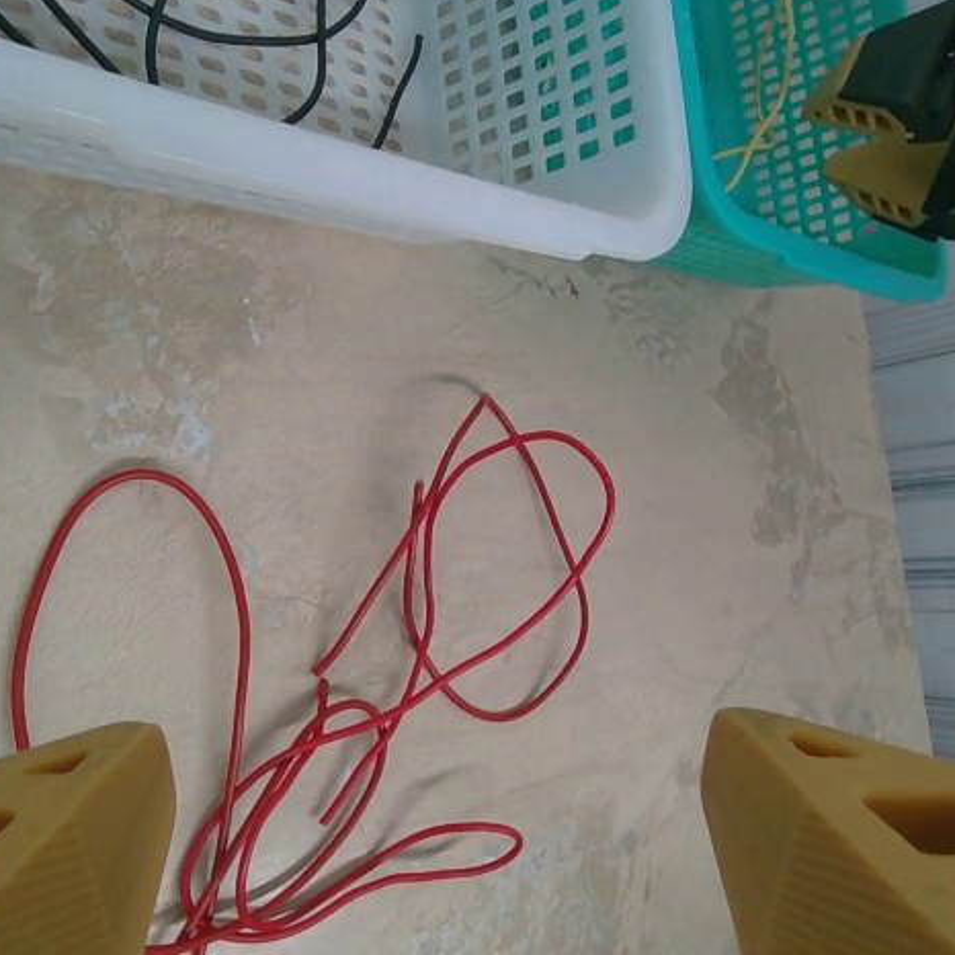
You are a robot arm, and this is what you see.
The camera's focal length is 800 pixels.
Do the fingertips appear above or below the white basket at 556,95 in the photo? In the photo, the fingertips are below the white basket at 556,95.
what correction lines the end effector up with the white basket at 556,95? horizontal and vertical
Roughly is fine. 5 cm right and 6 cm up, roughly.
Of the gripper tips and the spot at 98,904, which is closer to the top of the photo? The gripper tips are nearer the top of the photo than the spot at 98,904.
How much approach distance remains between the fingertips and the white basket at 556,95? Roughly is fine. Approximately 26 cm.
